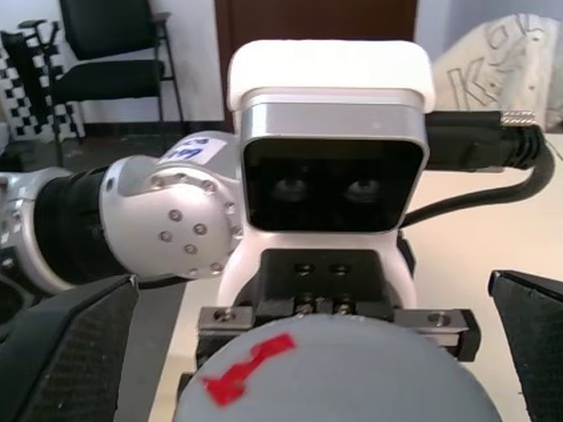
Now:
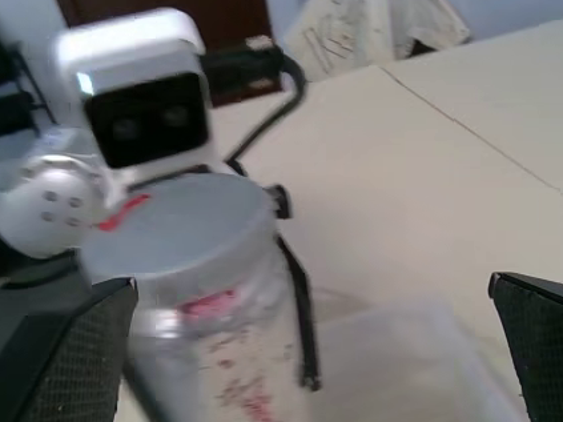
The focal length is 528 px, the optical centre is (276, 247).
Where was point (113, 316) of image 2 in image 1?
on the gripper
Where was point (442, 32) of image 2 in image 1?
out of view
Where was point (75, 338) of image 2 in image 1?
on the gripper
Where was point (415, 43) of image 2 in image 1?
out of view
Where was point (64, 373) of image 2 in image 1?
on the gripper
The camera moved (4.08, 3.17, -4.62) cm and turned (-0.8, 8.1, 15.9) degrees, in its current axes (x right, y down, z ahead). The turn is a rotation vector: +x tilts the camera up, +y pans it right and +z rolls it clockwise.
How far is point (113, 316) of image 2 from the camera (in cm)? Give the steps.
In image 1: it moves with the camera, so can't triangulate
Estimated depth ≈ 9.1 cm
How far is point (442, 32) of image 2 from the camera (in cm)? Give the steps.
In image 1: out of view, so can't triangulate
Estimated depth ≈ 121.3 cm
